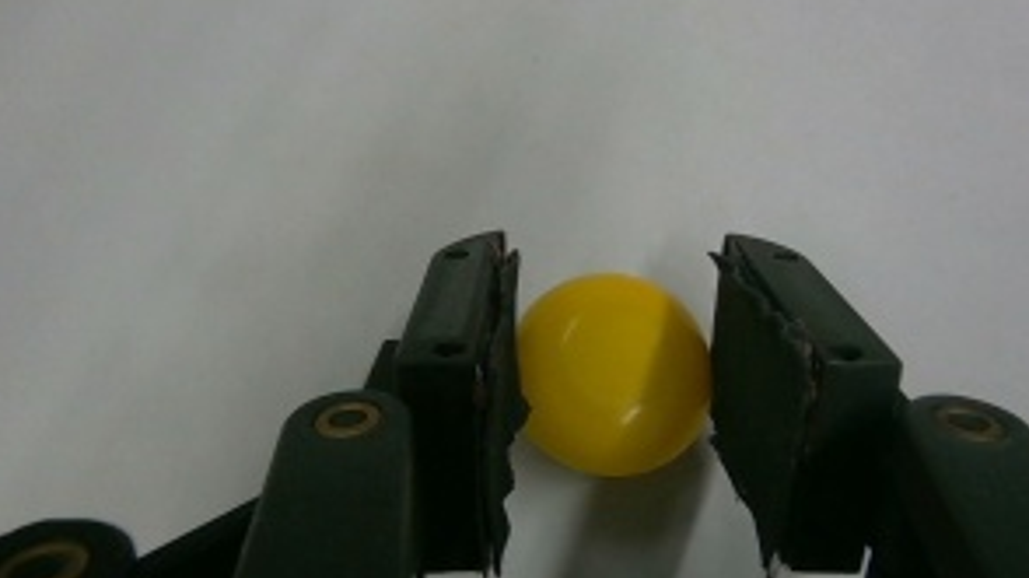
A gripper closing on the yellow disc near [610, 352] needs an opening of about 0.9 in.
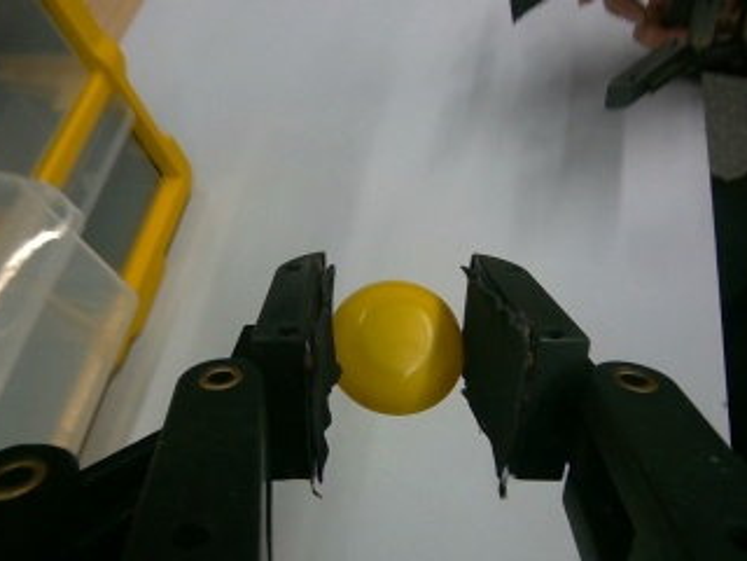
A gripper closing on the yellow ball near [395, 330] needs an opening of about 0.9 in.
